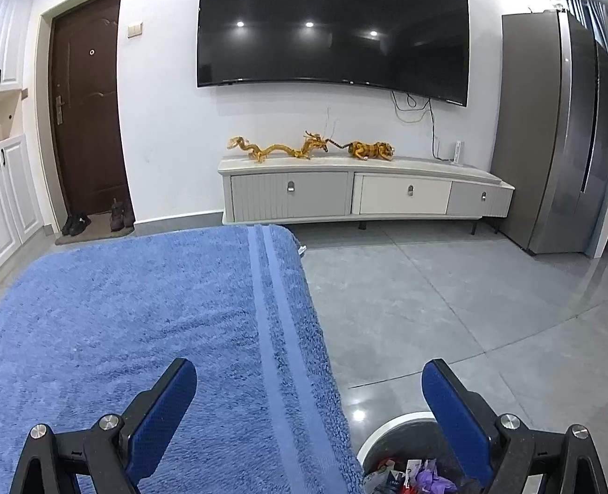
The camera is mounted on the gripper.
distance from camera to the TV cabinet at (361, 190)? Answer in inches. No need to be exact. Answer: 55 in.
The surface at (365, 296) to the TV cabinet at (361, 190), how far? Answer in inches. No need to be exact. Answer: 22 in.
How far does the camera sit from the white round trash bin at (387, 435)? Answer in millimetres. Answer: 368 mm.
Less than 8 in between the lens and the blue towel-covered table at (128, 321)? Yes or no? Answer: No.
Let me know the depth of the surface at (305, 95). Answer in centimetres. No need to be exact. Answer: 139 cm.
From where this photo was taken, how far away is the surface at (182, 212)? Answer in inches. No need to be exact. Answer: 62 in.
